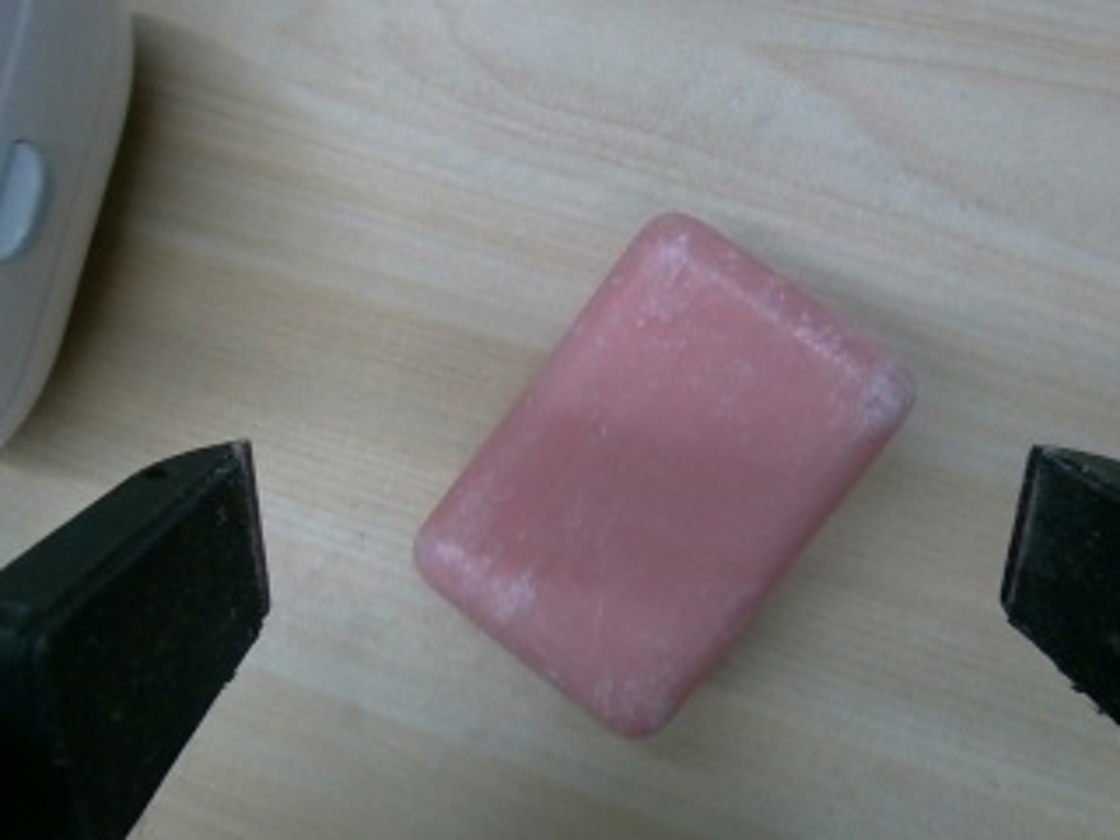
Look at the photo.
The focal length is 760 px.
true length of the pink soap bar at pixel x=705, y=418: 74 millimetres
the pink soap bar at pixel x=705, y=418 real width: 49 millimetres
